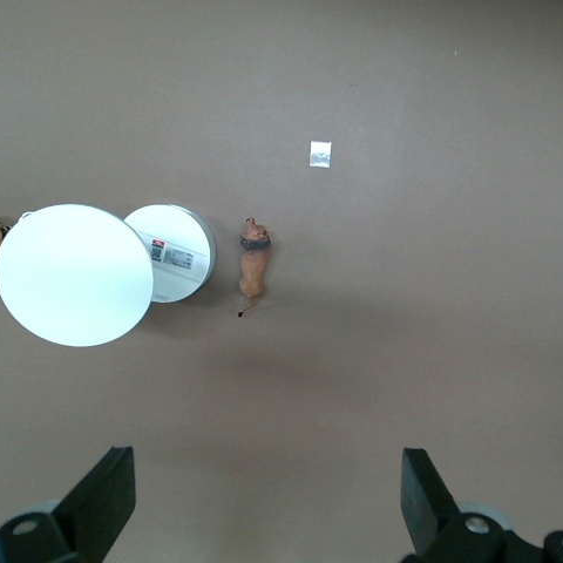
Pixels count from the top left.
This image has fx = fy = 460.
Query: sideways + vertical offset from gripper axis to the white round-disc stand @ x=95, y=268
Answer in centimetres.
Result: 15.0 to the left; 6.0 up
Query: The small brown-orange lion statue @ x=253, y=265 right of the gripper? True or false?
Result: False
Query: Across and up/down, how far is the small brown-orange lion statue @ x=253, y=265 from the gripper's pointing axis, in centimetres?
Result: 4.1 to the left; 5.4 up
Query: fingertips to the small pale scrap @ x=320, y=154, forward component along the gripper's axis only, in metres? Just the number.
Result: 0.403
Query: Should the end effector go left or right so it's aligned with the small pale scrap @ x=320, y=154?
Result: right
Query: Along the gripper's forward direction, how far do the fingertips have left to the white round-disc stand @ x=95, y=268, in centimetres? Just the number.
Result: 19.9
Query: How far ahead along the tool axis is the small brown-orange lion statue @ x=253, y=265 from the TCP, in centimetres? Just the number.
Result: 36.9
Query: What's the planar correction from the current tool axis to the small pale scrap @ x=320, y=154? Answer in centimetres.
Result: 3.7 to the right; 18.8 up
